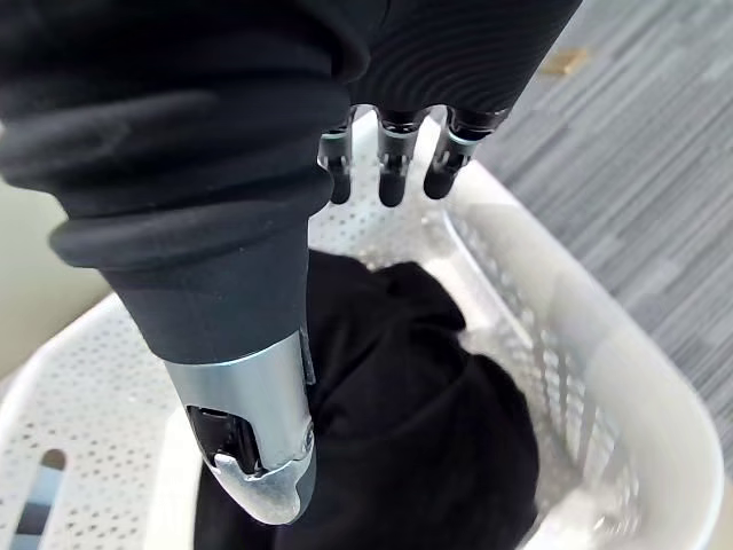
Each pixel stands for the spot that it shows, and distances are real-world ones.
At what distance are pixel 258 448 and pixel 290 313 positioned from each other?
1.22 inches

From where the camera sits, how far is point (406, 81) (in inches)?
3.19

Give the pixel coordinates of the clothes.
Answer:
(401,401)

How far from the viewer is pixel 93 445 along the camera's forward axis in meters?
0.27

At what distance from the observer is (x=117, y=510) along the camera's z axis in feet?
0.88

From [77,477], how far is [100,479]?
0.053 ft

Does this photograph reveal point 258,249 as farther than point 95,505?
No

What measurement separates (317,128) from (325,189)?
0.034 feet

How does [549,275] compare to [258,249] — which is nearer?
[258,249]

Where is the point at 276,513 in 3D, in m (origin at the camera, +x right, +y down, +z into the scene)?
(-0.020, 0.057, 0.087)

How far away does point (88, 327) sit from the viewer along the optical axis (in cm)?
24.6

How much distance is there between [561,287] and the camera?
0.16m

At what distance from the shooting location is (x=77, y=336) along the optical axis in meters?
0.25

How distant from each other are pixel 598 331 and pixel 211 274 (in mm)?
157

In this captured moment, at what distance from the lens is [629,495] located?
16.0cm

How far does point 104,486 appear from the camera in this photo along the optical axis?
27.0cm

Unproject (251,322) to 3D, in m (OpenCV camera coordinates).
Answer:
(-0.019, 0.006, 0.060)
